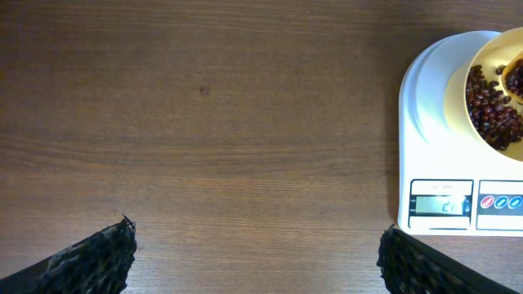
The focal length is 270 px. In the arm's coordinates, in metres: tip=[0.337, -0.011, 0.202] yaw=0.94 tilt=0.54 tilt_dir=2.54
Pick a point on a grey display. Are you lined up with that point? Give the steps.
Grey display: at (442, 203)
Spot straight below the gripper: (264, 192)
Error right in the picture ≈ 0.194 m
Error up in the picture ≈ -0.009 m
Picture right, in the arm's axes = (cos(yaw), sin(yaw)) = (cos(0.94), sin(0.94)) = (0.590, 0.808)
Picture up, in the arm's axes = (-sin(yaw), cos(yaw)) = (-0.808, 0.590)
Move = error right × picture right + error up × picture up = 0.194 × (0.590, 0.808) + (-0.009) × (-0.808, 0.590) = (0.122, 0.151) m
New position = tip + move = (0.337, -0.011) + (0.122, 0.151) = (0.459, 0.140) m
Length of the move = √(0.122² + 0.151²) = 0.194 m
Lined up (within 0.02 m)? 0.194 ≥ 0.02, so no
